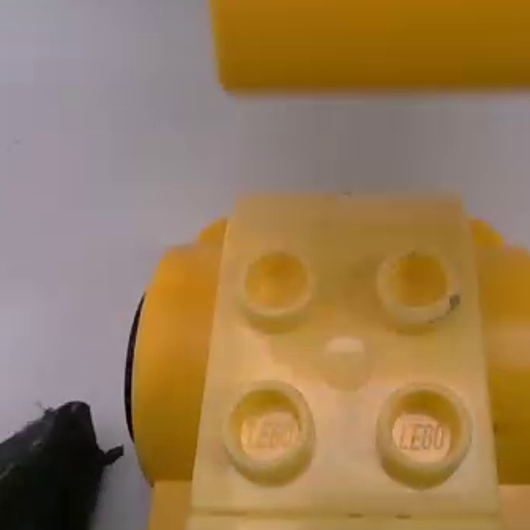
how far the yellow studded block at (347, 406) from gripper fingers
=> roughly 2.9 centimeters
